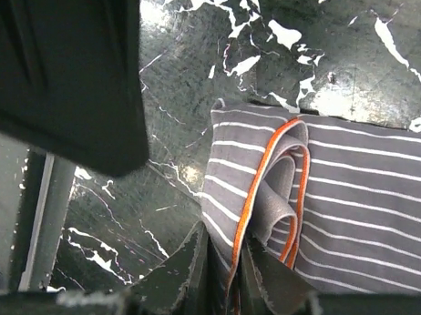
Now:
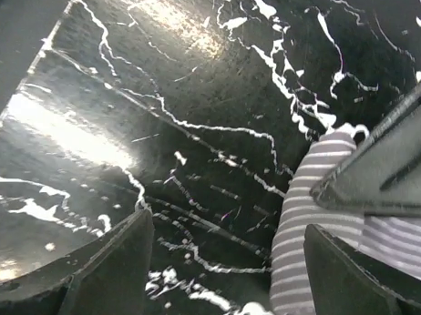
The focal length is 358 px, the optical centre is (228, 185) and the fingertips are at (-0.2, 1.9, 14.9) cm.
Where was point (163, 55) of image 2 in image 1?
[173, 120]
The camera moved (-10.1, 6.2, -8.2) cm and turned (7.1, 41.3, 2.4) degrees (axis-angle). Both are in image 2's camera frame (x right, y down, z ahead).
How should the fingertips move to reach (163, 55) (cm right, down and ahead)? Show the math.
Match in image 1: (173, 120)
Lens distortion: small
Corrected for the turn = (173, 120) rotated by (-7.1, -41.3, -2.4) degrees = (-198, 156)
Shift in x = -198 - 163 = -361 px
Pixels from centre = -198 - 228 = -426 px
Depth = (focal length * move right - pixels from centre * move ahead) / shift = (358 * (-10.1) - (-426) * (-8.2)) / (-361) = (-3615.8 - 3493.2) / (-361) = -7109 / (-361) = 19.7 cm
Right of the camera = (x - centre x) * depth / focal length = (163 - 228) * 19.7 / 358 = -3.6 cm
Down from the camera = (y - centre y) * depth / focal length = (55 - 185) * 19.7 / 358 = -7.2 cm
Offset = (right, down, depth) - fingertips = (-3.6, -7.2, 19.7) - (-0.2, 1.9, 14.9) = (-3.4, -9.1, 4.8) cm
Between the fingers? no
